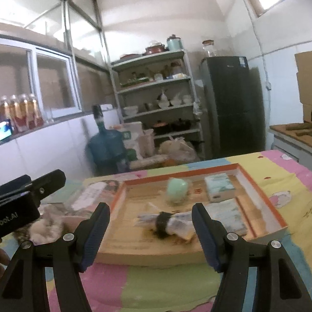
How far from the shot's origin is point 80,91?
1.175 metres

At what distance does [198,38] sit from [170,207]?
2505 millimetres

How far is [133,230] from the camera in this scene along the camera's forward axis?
259 mm

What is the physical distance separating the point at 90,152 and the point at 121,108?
1015mm

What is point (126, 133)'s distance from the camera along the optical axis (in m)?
1.401

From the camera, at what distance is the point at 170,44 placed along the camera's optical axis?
164.5cm

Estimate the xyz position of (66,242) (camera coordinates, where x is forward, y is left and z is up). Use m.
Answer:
(0.063, 0.046, -0.044)

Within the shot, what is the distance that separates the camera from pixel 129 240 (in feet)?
0.779

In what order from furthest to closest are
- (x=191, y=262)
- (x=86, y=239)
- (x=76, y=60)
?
(x=76, y=60) > (x=191, y=262) > (x=86, y=239)

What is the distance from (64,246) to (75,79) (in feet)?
4.679

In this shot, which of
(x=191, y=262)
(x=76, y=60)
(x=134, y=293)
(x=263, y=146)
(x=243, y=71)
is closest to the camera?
(x=134, y=293)

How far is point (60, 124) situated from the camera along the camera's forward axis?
79.6 centimetres

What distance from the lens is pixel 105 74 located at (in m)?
2.047

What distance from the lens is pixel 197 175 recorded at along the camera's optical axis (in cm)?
36.8

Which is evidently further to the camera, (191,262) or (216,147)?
(216,147)

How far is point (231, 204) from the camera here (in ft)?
0.740

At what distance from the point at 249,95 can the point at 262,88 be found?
0.261 metres

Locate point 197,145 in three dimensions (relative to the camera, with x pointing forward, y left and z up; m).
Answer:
(2.071, -0.567, 0.147)

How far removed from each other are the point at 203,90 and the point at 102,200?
7.189 feet

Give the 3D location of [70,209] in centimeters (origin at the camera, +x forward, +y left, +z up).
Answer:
(26.3, 16.8, -10.4)

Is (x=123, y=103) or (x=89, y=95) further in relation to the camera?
(x=123, y=103)

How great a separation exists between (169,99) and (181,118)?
0.310m

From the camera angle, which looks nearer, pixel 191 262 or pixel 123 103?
pixel 191 262
